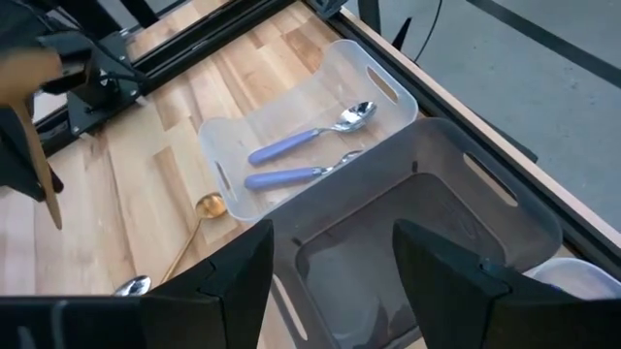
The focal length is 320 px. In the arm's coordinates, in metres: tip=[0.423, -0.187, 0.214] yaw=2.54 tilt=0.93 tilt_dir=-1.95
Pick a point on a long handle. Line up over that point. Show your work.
Long handle: at (268, 153)
Going straight down, the gripper lands at: (385, 312)
Error right in the picture ≈ -0.118 m
Error up in the picture ≈ 0.182 m
Picture right, in the arm's axes = (cos(yaw), sin(yaw)) = (cos(2.54), sin(2.54)) = (-0.824, 0.566)
Picture up, in the arm's axes = (-sin(yaw), cos(yaw)) = (-0.566, -0.824)
Move = error right × picture right + error up × picture up = -0.118 × (-0.824, 0.566) + 0.182 × (-0.566, -0.824) = (-0.006, -0.217) m
Goal = tip + move = (0.423, -0.187) + (-0.006, -0.217) = (0.417, -0.404) m
Distance to move = √((-0.006)² + (-0.217)²) = 0.217 m
Lined up before the move (within 0.02 m)? 0.217 ≥ 0.02, so no
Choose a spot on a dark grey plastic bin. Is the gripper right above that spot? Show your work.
Dark grey plastic bin: at (410, 180)
Going straight down, the gripper lands at: (385, 312)
Error right in the picture ≈ 0.042 m
Error up in the picture ≈ 0.127 m
Picture right, in the arm's axes = (cos(yaw), sin(yaw)) = (cos(2.54), sin(2.54)) = (-0.824, 0.566)
Picture up, in the arm's axes = (-sin(yaw), cos(yaw)) = (-0.566, -0.824)
Move = error right × picture right + error up × picture up = 0.042 × (-0.824, 0.566) + 0.127 × (-0.566, -0.824) = (-0.106, -0.081) m
Goal = tip + move = (0.423, -0.187) + (-0.106, -0.081) = (0.317, -0.268) m
Distance to move = √((-0.106)² + (-0.081)²) = 0.133 m
Lined up (within 0.02 m)? 0.133 ≥ 0.02, so no
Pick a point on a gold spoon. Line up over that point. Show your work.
Gold spoon: at (210, 208)
Going straight down, the gripper lands at: (385, 312)
Error right in the picture ≈ -0.192 m
Error up in the picture ≈ 0.121 m
Picture right, in the arm's axes = (cos(yaw), sin(yaw)) = (cos(2.54), sin(2.54)) = (-0.824, 0.566)
Picture up, in the arm's axes = (-sin(yaw), cos(yaw)) = (-0.566, -0.824)
Move = error right × picture right + error up × picture up = -0.192 × (-0.824, 0.566) + 0.121 × (-0.566, -0.824) = (0.090, -0.208) m
Goal = tip + move = (0.423, -0.187) + (0.090, -0.208) = (0.513, -0.395) m
Distance to move = √(0.090² + (-0.208)²) = 0.227 m
Lined up before the move (within 0.02 m)? 0.227 ≥ 0.02, so no
